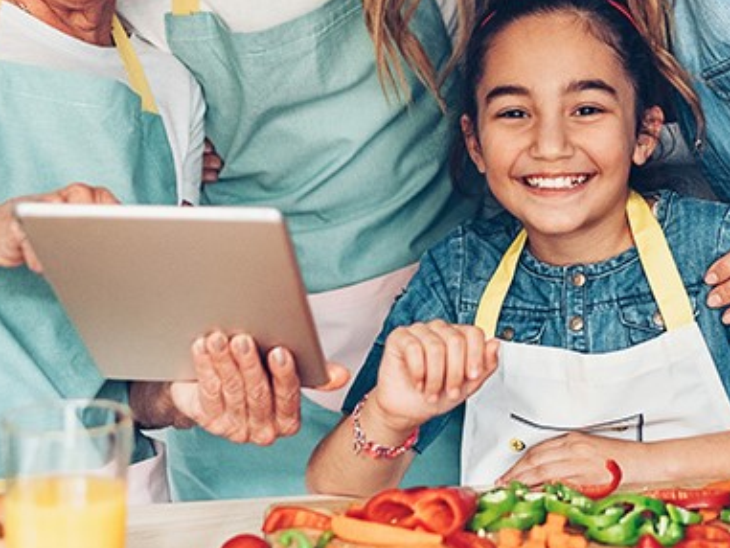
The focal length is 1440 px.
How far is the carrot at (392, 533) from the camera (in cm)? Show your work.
Endpoints: (330, 522), (440, 544)
Real span ≈ 8.9 cm
Span in the image = √((440 - 330)² + (544 - 522)²) = 112 px
Depth = focal length × real span / span in the image = 1440 × 8.9 / 112 = 114.4 cm
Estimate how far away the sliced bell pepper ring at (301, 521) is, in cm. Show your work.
Endpoints: (263, 520), (332, 517)
Real span ≈ 5.7 cm
Span in the image = √((332 - 263)² + (520 - 517)²) = 69 px
Depth = focal length × real span / span in the image = 1440 × 5.7 / 69 = 119.0 cm
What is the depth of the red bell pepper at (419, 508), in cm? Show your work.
Endpoints: (346, 512), (475, 512)
Real span ≈ 10.5 cm
Span in the image = 475 - 346 = 129 px
Depth = focal length × real span / span in the image = 1440 × 10.5 / 129 = 117.2 cm
